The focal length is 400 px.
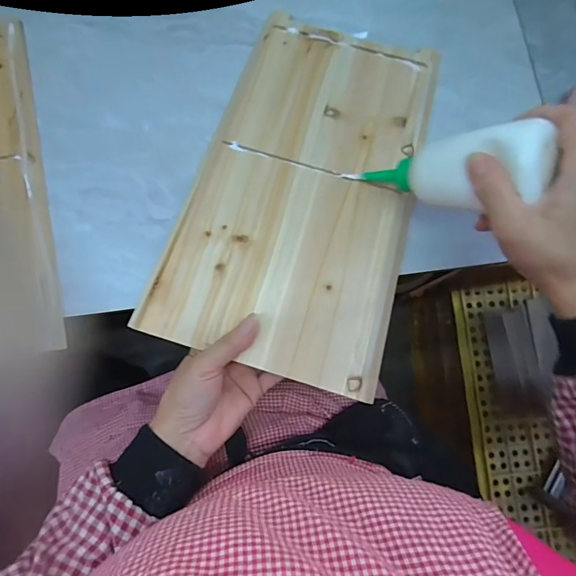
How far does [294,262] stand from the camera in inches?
14.82

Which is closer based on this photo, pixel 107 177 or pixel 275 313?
pixel 275 313

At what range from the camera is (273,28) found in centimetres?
43.0

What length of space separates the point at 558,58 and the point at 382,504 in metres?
0.497

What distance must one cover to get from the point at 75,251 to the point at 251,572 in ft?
1.124

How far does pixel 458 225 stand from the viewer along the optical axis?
1.314ft

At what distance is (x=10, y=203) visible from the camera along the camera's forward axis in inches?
15.61

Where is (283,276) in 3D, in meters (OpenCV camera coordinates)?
(-0.004, -0.011, 0.373)

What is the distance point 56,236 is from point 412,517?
39.6 centimetres

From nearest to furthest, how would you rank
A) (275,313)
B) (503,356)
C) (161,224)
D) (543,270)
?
(543,270)
(275,313)
(161,224)
(503,356)

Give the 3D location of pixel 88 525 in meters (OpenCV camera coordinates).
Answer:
(-0.146, 0.174, 0.292)

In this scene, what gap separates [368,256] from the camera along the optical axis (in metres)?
0.376

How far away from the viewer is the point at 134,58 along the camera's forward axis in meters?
0.452

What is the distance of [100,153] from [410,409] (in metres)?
1.020

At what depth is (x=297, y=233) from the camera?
0.382 metres

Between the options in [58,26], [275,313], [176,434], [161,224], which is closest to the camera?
[176,434]

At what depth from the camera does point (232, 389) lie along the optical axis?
0.372 metres

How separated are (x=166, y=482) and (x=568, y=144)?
384mm

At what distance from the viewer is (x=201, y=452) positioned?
33.5 centimetres

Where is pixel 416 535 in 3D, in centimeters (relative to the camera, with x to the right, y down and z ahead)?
(6.4, 12.3, 19.7)

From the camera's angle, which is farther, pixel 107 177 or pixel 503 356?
pixel 503 356

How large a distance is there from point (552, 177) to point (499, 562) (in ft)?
0.778
